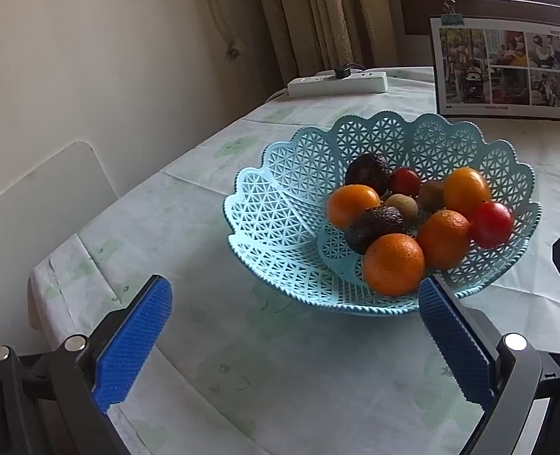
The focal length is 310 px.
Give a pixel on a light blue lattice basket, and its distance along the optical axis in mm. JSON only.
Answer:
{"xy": [281, 209], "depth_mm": 251}

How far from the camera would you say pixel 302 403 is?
0.149 metres

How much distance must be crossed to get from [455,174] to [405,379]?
0.466ft

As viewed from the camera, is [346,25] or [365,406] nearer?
[365,406]

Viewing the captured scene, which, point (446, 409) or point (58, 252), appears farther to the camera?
point (58, 252)

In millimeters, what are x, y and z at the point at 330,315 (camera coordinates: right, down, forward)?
(31, 57, 189)

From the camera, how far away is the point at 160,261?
26.9 centimetres

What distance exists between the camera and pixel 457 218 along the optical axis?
0.169 m

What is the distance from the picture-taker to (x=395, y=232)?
0.617ft

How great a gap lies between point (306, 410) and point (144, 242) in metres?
0.231

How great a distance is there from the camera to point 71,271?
287 millimetres

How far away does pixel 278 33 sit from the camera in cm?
77.2

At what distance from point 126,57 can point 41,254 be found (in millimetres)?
489

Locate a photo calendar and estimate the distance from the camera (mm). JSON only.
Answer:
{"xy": [518, 76], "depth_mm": 291}

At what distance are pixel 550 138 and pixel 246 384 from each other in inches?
16.45

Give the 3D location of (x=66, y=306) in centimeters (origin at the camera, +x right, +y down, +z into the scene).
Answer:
(-20.9, 8.4, 24.4)

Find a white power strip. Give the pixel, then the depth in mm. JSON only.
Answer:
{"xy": [338, 85], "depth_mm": 506}

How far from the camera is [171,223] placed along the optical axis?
0.313 metres

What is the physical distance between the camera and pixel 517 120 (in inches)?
12.33

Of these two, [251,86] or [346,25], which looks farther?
[251,86]
